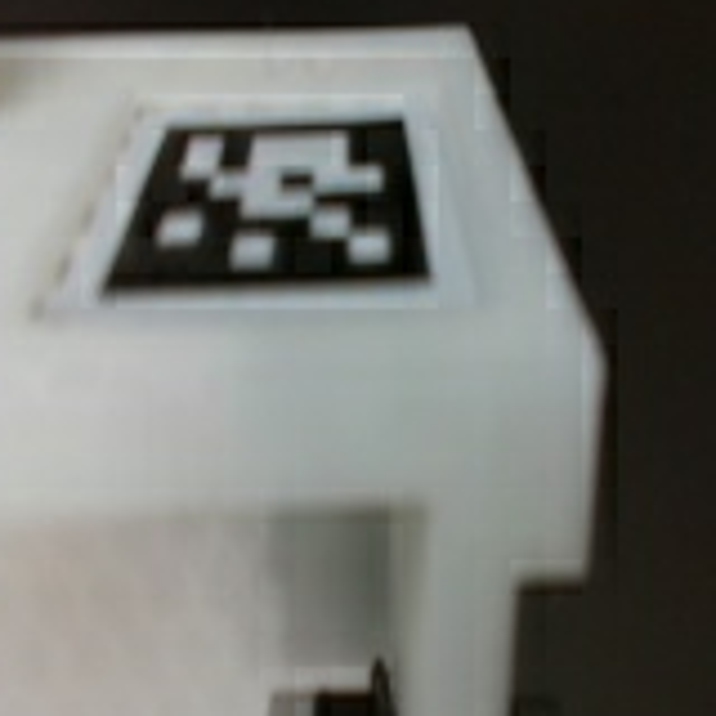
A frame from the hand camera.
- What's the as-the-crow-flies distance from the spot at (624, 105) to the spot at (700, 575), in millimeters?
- 70 millimeters.
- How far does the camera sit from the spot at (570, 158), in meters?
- 0.149 meters.
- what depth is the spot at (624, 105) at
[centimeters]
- 14.6 centimeters.
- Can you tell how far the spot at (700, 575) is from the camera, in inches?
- 6.7 inches.
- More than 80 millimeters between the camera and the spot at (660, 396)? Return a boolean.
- True
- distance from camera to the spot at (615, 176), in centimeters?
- 15.0 centimeters.
